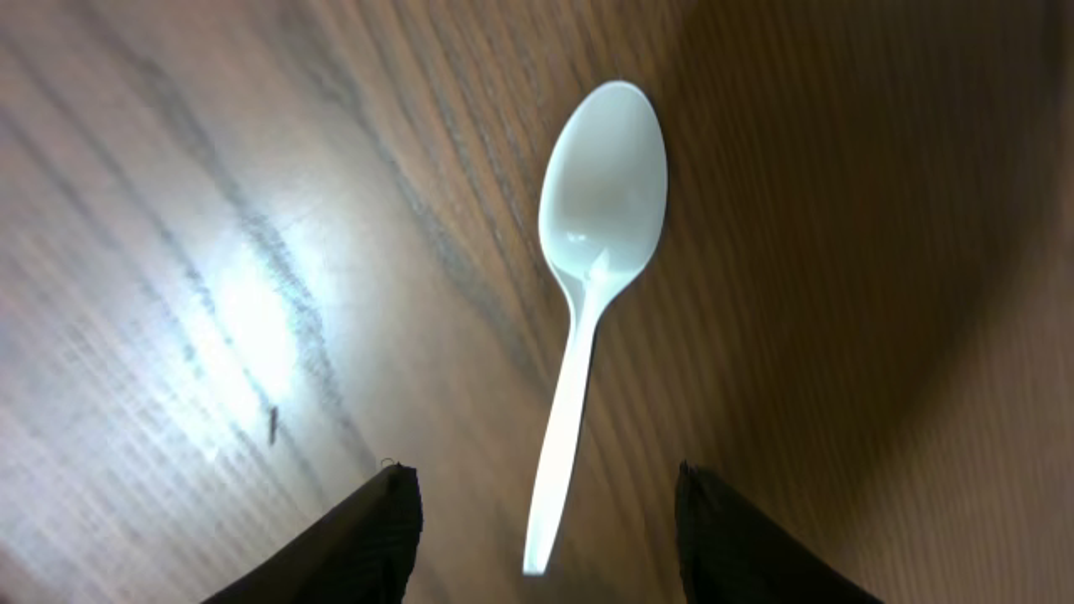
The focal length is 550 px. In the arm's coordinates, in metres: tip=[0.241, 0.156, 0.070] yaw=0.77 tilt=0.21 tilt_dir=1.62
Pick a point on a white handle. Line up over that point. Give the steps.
White handle: pixel (568, 403)
Spot straight below the gripper: (502, 335)
Error right in the picture ≈ 0.022 m
Error up in the picture ≈ -0.024 m
Picture right, in the arm's axes = (cos(yaw), sin(yaw)) = (cos(0.77), sin(0.77)) = (0.718, 0.696)
Picture up, in the arm's axes = (-sin(yaw), cos(yaw)) = (-0.696, 0.718)
Move = error right * picture right + error up * picture up = 0.022 * (0.718, 0.696) + (-0.024) * (-0.696, 0.718) = (0.033, -0.002) m
New position = tip + move = (0.241, 0.156) + (0.033, -0.002) = (0.274, 0.154) m
Length of the move = sqrt(0.033^2 + (-0.002)^2) = 0.033 m
Lined up to begin with (within 0.02 m)? 0.033 >= 0.02, so no
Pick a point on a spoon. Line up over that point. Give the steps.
Spoon: pixel (606, 177)
Spot straight below the gripper: (502, 335)
Error right in the picture ≈ 0.031 m
Error up in the picture ≈ 0.049 m
Picture right, in the arm's axes = (cos(yaw), sin(yaw)) = (cos(0.77), sin(0.77)) = (0.718, 0.696)
Picture up, in the arm's axes = (-sin(yaw), cos(yaw)) = (-0.696, 0.718)
Move = error right * picture right + error up * picture up = 0.031 * (0.718, 0.696) + 0.049 * (-0.696, 0.718) = (-0.012, 0.057) m
New position = tip + move = (0.241, 0.156) + (-0.012, 0.057) = (0.229, 0.213) m
Length of the move = sqrt((-0.012)^2 + 0.057^2) = 0.058 m
Lined up to begin with (within 0.02 m)? 0.058 >= 0.02, so no
